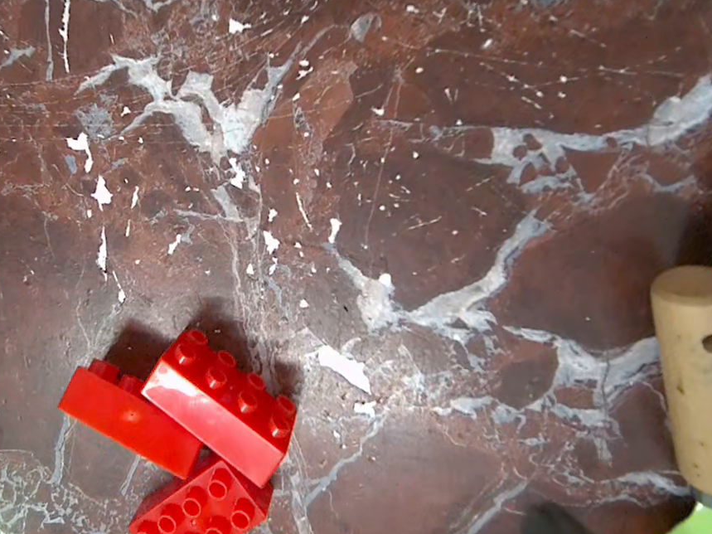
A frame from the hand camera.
From the look of it, the surface at <457, 77> is 22.5 cm from the camera.
The camera is separated from the surface at <490, 506> by 27.2 cm.
Measured point to point, the surface at <316, 91> and the surface at <280, 46> are 2.3 cm apart.
Between the surface at <457, 77> and the surface at <555, 52>, the distance is 3.5 cm.
The z-distance from the camera to the surface at <280, 46> is 22.4 cm.
The camera is separated from the surface at <555, 52> by 22.2 cm.
The photo places the surface at <78, 414> at a depth of 23.2 cm.
The surface at <78, 414> and the surface at <490, 506> sit about 18.3 cm from each other.
